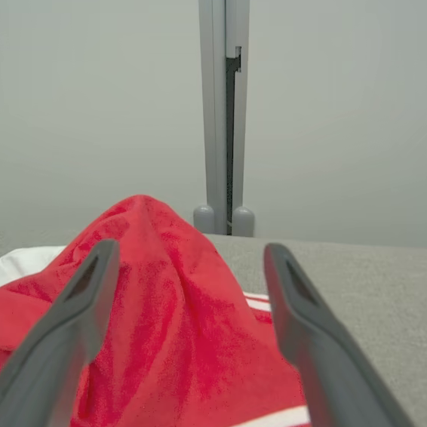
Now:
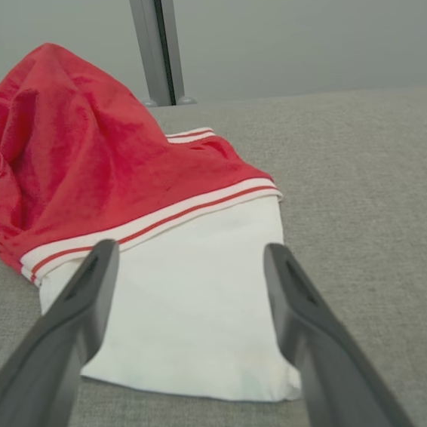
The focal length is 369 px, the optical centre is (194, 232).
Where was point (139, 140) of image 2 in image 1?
[227, 323]
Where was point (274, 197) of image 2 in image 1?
hidden
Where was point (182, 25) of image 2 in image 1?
[251, 144]
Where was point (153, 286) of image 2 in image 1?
out of view
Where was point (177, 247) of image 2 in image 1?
out of view
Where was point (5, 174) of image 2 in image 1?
hidden
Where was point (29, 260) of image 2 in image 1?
out of view
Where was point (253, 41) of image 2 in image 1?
[319, 166]
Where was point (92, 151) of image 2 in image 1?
[178, 338]
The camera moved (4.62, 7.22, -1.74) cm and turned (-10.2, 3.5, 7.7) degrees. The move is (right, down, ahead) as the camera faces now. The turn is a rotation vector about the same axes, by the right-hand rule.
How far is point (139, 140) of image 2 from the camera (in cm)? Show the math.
In image 1: (227, 323)
Lens distortion: small
With the camera's turn undone = (227, 323) rotated by (10.2, -3.5, -7.7) degrees = (211, 252)
Shift in y = 252 - 140 = 112 px
Pixels from centre = 252 - 232 = 20 px
Depth = (focal length * move down - pixels from centre * move ahead) / shift = (369 * 7.22 - 20 * (-1.74)) / 112 = (2664.18 - (-34.8)) / 112 = 2698.98 / 112 = 24.1 cm
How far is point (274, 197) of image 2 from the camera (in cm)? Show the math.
In image 1: hidden, so can't triangulate
Depth by eye ≈ 22.1 cm
